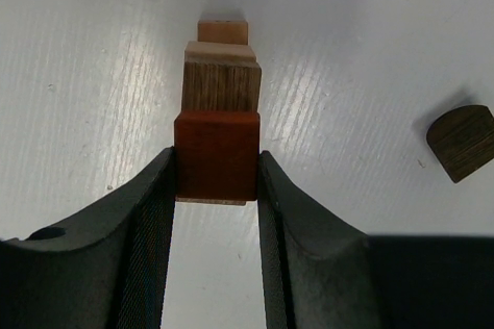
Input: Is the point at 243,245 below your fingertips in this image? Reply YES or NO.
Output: YES.
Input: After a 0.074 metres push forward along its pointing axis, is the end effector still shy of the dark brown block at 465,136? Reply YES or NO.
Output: NO.
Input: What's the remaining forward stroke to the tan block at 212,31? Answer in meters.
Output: About 0.069 metres.
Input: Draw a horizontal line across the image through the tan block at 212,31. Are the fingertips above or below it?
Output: Below.
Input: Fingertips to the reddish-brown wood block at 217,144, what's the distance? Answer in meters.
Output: About 0.010 metres.
